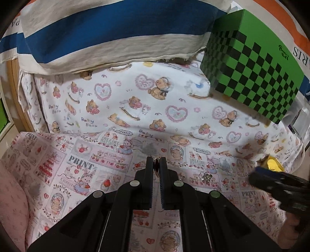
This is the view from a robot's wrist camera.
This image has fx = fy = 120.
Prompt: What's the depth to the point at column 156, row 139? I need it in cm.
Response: It's roughly 24.3cm from the lens.

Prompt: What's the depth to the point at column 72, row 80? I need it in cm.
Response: It's roughly 17.6cm from the lens.

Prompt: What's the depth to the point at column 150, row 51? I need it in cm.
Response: It's roughly 14.5cm from the lens.

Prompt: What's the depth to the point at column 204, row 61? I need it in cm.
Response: It's roughly 20.6cm from the lens.

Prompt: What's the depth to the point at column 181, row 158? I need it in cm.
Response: It's roughly 21.8cm from the lens.

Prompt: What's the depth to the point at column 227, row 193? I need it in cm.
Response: It's roughly 17.2cm from the lens.

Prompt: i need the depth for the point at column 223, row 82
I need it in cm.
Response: I'd estimate 12.8cm.

